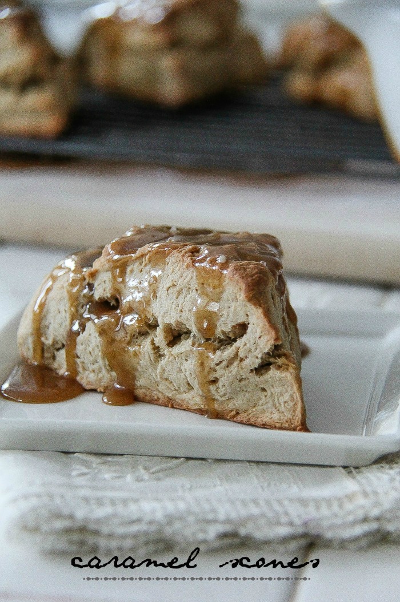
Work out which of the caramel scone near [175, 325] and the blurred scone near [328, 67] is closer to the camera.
the caramel scone
